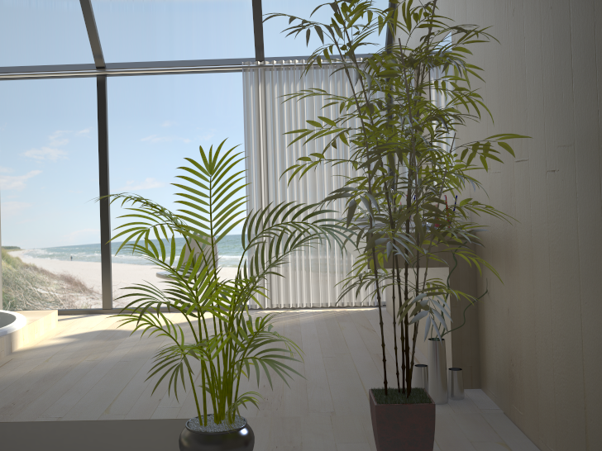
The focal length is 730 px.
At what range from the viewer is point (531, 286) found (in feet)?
9.37

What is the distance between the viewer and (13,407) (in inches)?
137

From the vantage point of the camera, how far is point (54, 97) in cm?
1555

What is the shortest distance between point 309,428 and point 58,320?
3.50 meters

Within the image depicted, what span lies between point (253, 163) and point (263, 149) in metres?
0.16

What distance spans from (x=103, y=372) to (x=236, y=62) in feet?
10.1

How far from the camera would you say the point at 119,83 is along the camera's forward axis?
16.0 metres

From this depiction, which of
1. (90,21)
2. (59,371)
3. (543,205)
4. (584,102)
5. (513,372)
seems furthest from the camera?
(90,21)

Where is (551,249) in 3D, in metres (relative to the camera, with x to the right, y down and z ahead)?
(0.87, 0.08, 2.61)

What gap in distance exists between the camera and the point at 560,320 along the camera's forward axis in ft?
8.44

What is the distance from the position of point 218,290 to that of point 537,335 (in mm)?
1257

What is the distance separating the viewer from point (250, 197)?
6106 mm

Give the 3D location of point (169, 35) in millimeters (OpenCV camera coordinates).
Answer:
(-2982, -4292, 16209)

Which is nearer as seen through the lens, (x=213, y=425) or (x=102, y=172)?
(x=213, y=425)

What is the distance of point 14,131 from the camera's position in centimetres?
1519

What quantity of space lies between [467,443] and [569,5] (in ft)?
5.44

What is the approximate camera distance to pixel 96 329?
18.1 feet

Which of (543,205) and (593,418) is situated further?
(543,205)

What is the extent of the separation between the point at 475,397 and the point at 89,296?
1363 cm

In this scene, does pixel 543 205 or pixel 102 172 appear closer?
pixel 543 205

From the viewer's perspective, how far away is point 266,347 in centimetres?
475

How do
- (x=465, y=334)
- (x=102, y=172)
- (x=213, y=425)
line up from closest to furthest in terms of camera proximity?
1. (x=213, y=425)
2. (x=465, y=334)
3. (x=102, y=172)

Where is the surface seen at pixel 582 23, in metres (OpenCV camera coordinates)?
(0.86, -0.62, 2.25)
